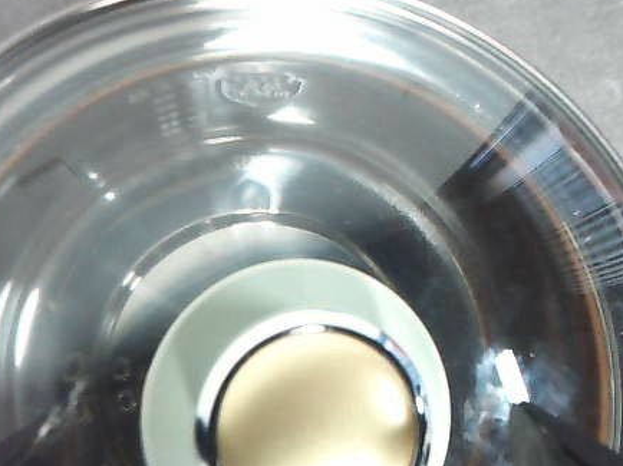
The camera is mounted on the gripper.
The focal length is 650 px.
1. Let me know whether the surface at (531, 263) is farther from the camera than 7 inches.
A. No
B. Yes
B.
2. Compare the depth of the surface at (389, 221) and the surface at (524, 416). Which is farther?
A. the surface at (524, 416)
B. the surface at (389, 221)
B.
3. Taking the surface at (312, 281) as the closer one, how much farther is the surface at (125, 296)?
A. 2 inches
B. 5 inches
B.
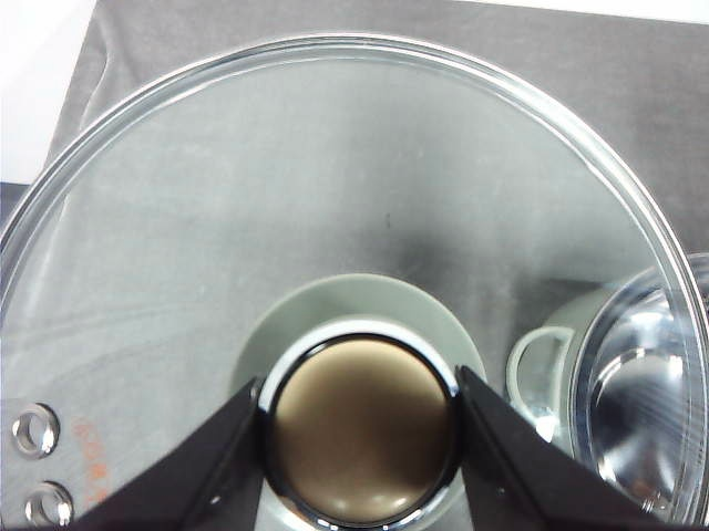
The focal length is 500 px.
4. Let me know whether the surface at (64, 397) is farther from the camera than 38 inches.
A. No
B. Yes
A.
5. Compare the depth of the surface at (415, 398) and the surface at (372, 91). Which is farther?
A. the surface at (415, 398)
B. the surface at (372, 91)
B.
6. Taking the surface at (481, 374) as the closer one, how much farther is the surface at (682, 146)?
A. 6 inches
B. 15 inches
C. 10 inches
B.
